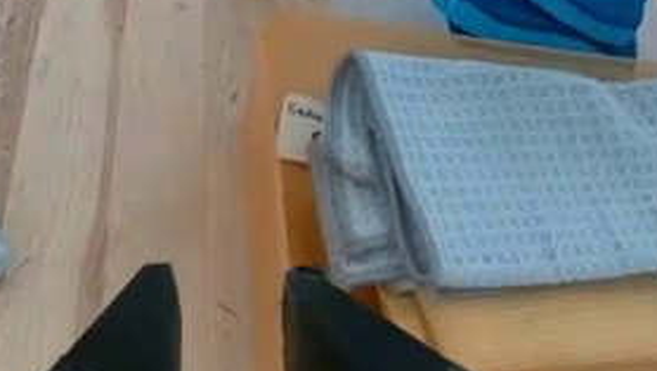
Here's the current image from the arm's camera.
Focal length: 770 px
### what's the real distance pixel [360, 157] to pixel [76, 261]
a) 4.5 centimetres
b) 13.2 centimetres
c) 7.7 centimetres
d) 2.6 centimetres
b)

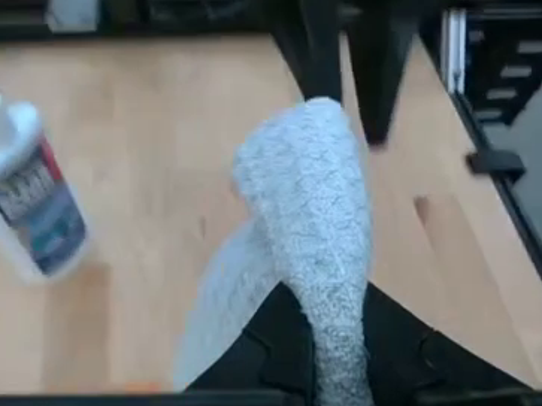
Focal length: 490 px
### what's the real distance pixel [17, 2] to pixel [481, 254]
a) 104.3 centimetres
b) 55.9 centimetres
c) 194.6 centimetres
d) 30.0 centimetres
b)

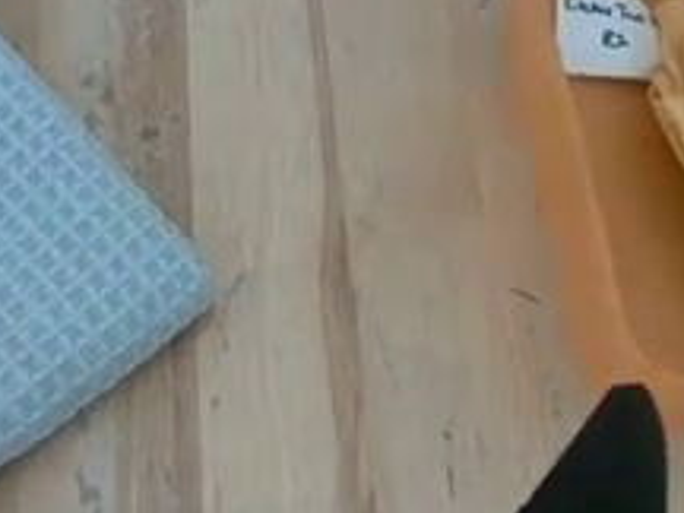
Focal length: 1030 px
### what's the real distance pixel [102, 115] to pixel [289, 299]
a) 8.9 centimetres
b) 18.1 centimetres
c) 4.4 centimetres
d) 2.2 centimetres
a)

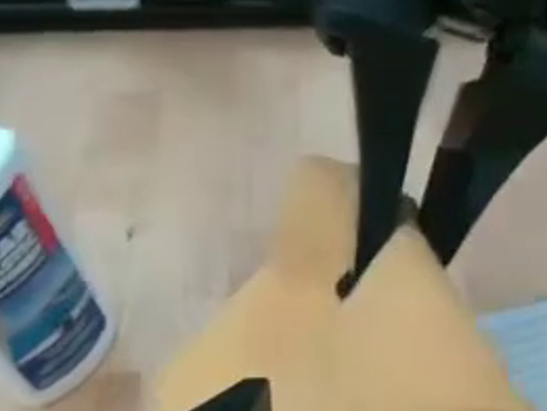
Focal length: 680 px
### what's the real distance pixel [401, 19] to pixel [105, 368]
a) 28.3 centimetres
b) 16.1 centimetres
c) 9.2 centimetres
a)

